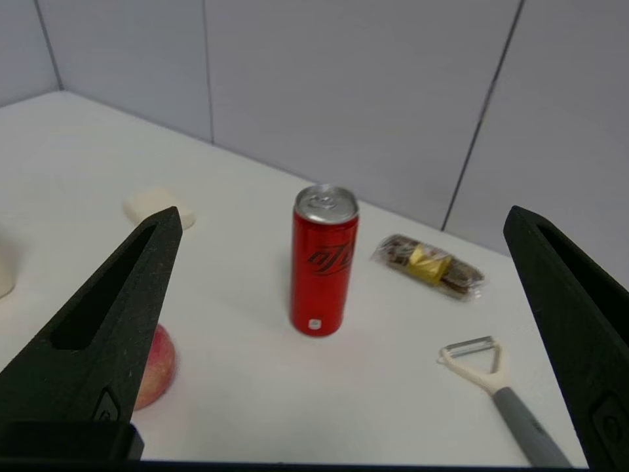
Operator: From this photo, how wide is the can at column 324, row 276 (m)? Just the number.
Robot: 0.052
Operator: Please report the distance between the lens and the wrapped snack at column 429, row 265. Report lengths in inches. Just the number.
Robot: 19.2
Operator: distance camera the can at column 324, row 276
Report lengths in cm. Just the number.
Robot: 36.8
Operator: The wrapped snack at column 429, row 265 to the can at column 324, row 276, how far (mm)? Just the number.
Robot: 174
